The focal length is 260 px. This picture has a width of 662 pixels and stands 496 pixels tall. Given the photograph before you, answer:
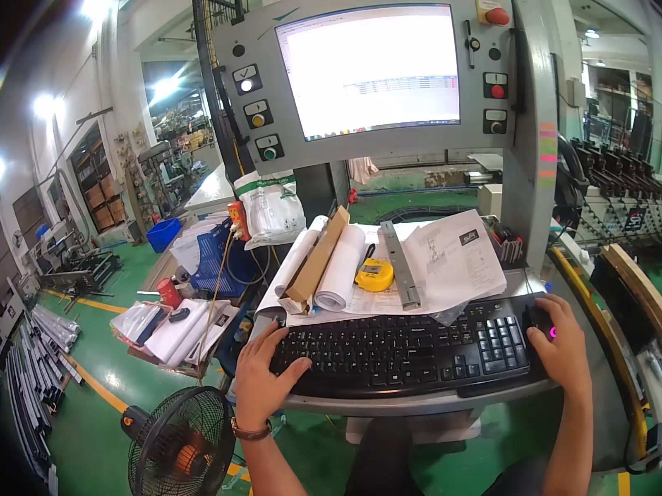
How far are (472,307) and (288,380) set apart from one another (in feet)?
1.058

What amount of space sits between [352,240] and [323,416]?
4.003ft

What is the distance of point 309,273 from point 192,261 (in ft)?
2.748

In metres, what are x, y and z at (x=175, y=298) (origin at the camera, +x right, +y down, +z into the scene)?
(-0.751, 0.233, 1.038)

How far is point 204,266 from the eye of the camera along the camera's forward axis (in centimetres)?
103.8

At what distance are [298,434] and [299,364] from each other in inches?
45.14

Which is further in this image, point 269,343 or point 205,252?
point 205,252

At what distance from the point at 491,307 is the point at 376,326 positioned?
20.2 cm

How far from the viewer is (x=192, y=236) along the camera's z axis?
96.7 centimetres

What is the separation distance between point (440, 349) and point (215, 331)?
0.846 m

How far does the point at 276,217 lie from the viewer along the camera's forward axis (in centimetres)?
82.4

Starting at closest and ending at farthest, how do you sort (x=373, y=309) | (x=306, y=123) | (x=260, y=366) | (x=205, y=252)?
(x=260, y=366), (x=373, y=309), (x=306, y=123), (x=205, y=252)

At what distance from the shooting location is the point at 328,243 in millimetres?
526

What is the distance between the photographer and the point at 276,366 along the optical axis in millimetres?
384

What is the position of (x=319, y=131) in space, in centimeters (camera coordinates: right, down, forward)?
(-2.8, -25.2, 51.3)

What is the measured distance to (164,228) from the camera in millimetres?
4264

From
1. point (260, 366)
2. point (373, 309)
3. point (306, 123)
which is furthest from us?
point (306, 123)

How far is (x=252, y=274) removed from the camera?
1395 millimetres

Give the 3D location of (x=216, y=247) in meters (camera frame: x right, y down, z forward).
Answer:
(-0.473, -0.003, 0.974)

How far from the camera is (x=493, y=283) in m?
0.323

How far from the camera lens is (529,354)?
0.271 m

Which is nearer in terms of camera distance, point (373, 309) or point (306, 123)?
point (373, 309)
